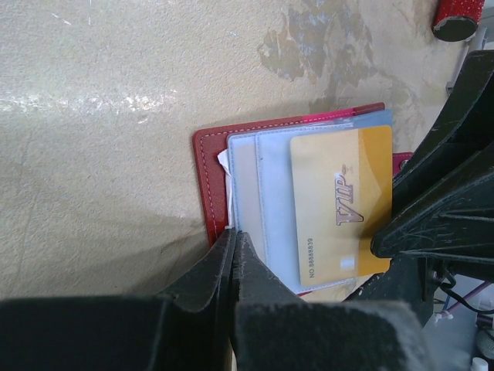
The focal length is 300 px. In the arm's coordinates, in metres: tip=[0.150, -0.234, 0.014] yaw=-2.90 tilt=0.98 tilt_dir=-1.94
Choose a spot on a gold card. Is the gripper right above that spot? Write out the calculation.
Gold card: pixel (342, 169)
Going straight down, the gripper lands at: (228, 235)
Offset right in the picture ≈ 0.045 m
Offset up in the picture ≈ 0.034 m
Picture right, in the arm's axes = (cos(yaw), sin(yaw)) = (cos(-2.90), sin(-2.90)) = (-0.971, -0.239)
Picture up, in the arm's axes = (-sin(yaw), cos(yaw)) = (0.239, -0.971)
Move = offset right · picture right + offset up · picture up = 0.045 · (-0.971, -0.239) + 0.034 · (0.239, -0.971) = (-0.036, -0.044) m
New position = tip + move = (0.150, -0.234) + (-0.036, -0.044) = (0.114, -0.278) m
Distance to move = √((-0.036)² + (-0.044)²) = 0.057 m
Lined up (within 0.02 m)? 0.057 ≥ 0.02, so no
